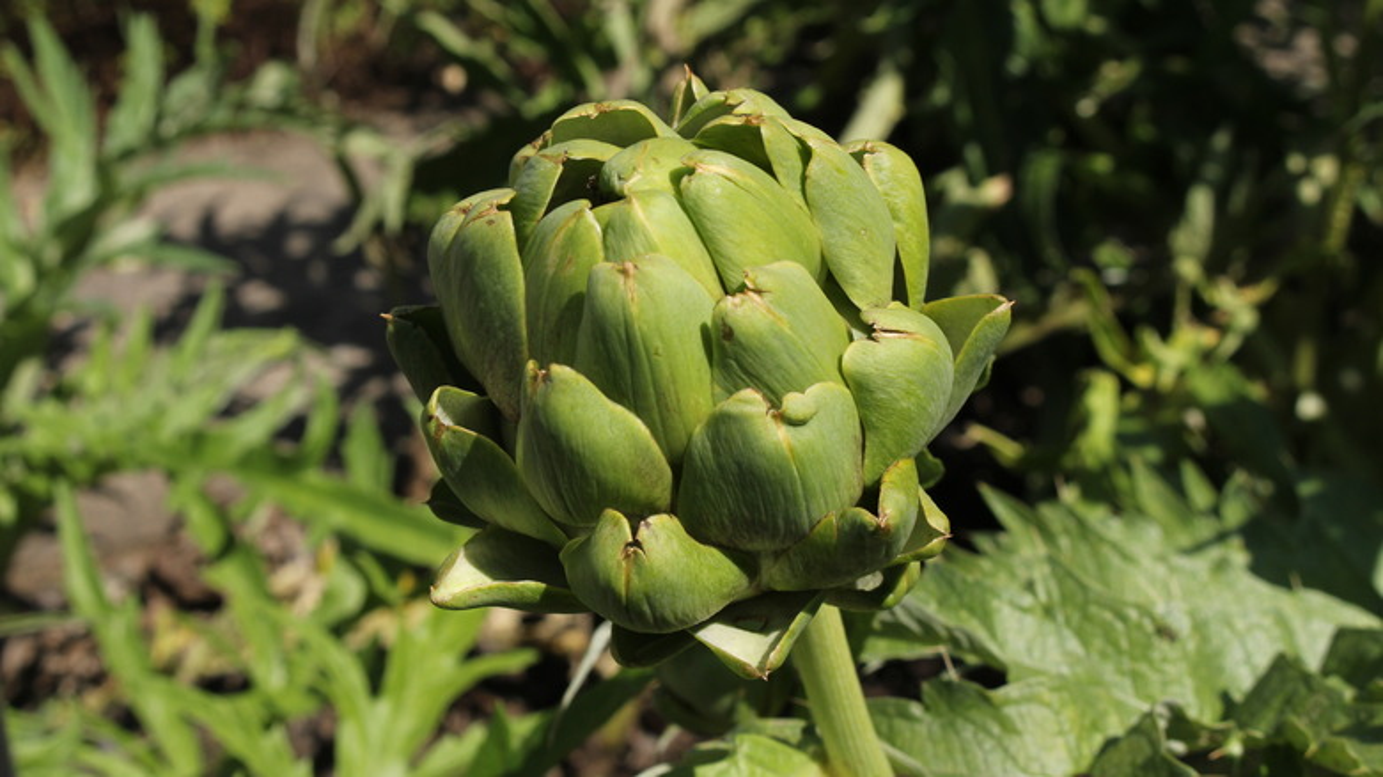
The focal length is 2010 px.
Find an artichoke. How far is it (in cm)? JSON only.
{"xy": [690, 376], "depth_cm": 34.7}
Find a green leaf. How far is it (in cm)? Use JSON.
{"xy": [1110, 620], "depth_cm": 47.4}
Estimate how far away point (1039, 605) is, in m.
0.473
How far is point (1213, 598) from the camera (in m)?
0.496
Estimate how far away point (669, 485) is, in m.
0.354
